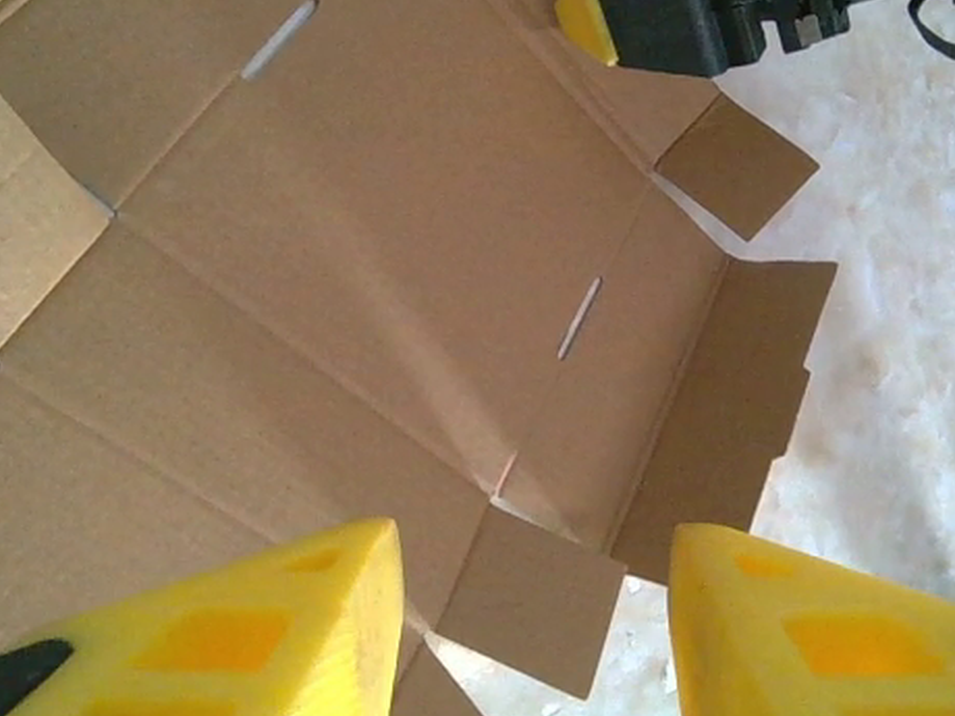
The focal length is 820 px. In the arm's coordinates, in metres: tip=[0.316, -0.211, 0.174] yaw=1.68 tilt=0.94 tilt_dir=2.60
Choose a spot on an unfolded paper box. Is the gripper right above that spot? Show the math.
Unfolded paper box: at (358, 237)
Going straight down, the gripper lands at: (151, 503)
Gap right in the picture ≈ 0.054 m
Gap up in the picture ≈ 0.081 m
Picture right, in the arm's axes = (cos(yaw), sin(yaw)) = (cos(1.68), sin(1.68)) = (-0.109, 0.994)
Picture up, in the arm's axes = (-sin(yaw), cos(yaw)) = (-0.994, -0.109)
Move = gap right * picture right + gap up * picture up = 0.054 * (-0.109, 0.994) + 0.081 * (-0.994, -0.109) = (-0.086, 0.045) m
Target = tip + move = (0.316, -0.211) + (-0.086, 0.045) = (0.230, -0.166) m
Distance to move = sqrt((-0.086)^2 + 0.045^2) = 0.097 m
Lined up (within 0.02 m)? 0.097 >= 0.02, so no
